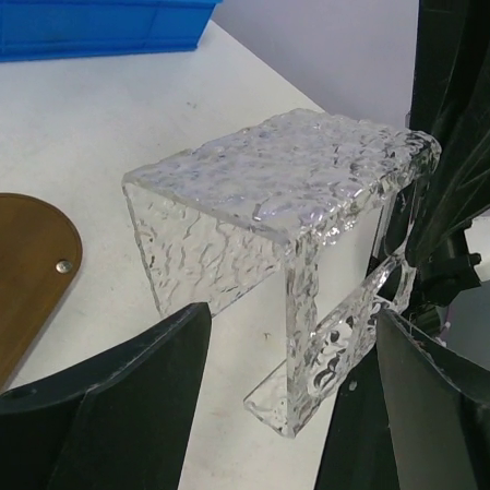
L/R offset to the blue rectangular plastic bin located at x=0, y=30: 11 inches to the left
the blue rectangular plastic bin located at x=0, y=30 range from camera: 16 inches
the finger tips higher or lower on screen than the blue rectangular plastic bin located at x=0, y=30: lower
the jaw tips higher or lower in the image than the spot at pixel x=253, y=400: higher
